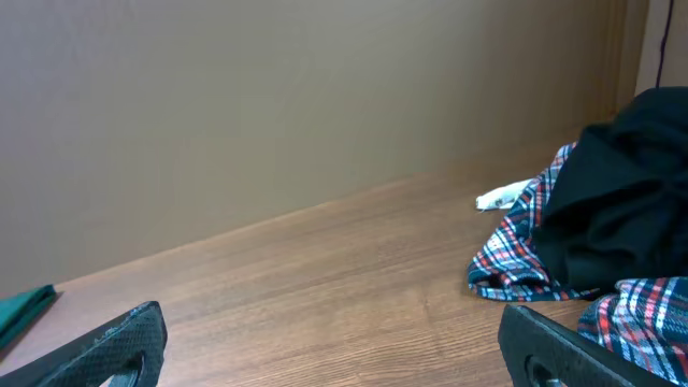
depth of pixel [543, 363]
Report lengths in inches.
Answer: 3.0
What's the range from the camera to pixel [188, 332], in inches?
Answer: 16.3
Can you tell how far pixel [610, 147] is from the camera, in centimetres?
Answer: 31.7
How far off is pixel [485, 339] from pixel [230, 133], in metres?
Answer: 0.464
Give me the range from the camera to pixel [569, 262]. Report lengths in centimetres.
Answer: 29.3
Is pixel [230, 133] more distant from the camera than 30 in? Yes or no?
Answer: no
